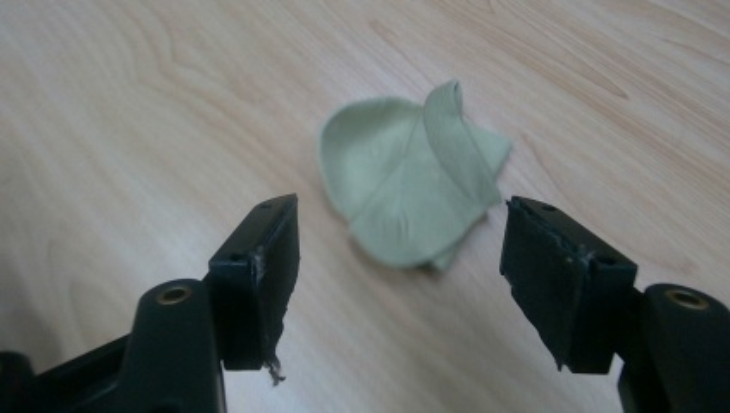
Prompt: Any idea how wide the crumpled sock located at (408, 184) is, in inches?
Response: 3.1 in

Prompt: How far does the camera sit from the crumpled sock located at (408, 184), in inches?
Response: 7.4 in

